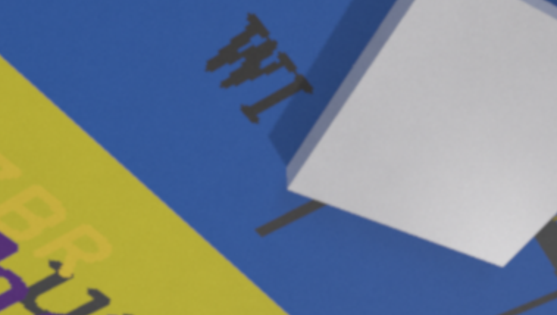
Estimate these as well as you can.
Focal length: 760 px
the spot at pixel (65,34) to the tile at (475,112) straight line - 0.083 m
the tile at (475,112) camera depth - 0.154 m
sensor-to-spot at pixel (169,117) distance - 0.164 m
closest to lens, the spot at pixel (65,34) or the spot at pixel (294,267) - The spot at pixel (65,34)
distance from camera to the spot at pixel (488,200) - 0.171 m
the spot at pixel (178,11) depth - 0.148 m
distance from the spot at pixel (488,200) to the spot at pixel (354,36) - 0.051 m
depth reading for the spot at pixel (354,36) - 0.151 m
